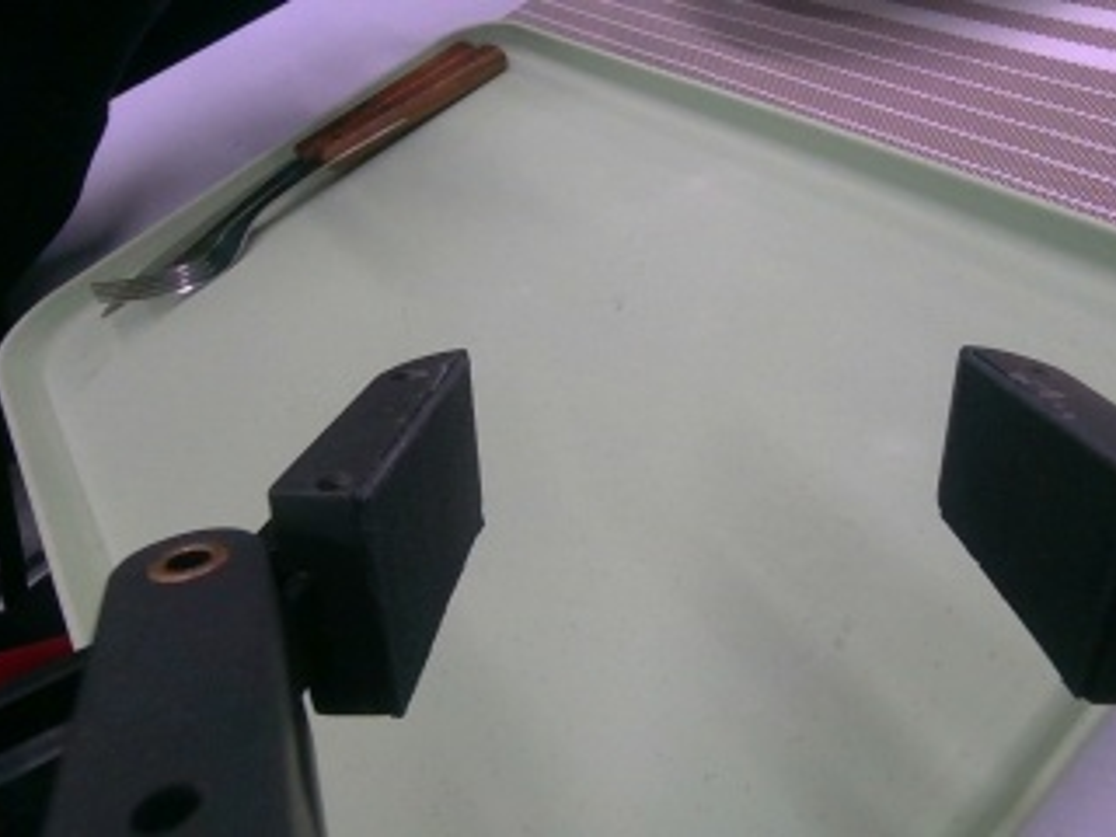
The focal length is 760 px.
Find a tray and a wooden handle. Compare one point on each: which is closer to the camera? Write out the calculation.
Tray: at (737, 660), depth ≈ 16.4 cm
Wooden handle: at (465, 64), depth ≈ 35.6 cm
Compare the depths: 16.4 < 35.6
Closer: tray
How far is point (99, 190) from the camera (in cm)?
39.8
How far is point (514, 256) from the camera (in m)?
0.270
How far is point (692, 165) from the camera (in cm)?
27.6
